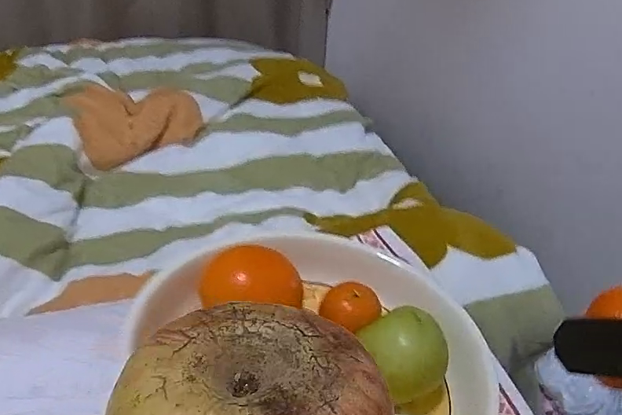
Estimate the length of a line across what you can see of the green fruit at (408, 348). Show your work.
Actual size ≈ 4.7 cm
Edge pixels: (388, 312), (431, 390)
Size in the image = √((431 − 388)² + (390 − 312)²) = 89 px
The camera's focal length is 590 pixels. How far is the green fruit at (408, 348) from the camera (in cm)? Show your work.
Distance from the camera = focal length × actual size ÷ size in the image = 590 × 4.7 ÷ 89 = 31.2 cm
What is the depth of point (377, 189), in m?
0.79
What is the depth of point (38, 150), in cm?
73.5
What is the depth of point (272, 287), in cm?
32.0
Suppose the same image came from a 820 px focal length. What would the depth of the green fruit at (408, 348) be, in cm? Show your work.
Distance from the camera = focal length × actual size ÷ size in the image = 820 × 4.7 ÷ 89 = 43.3 cm
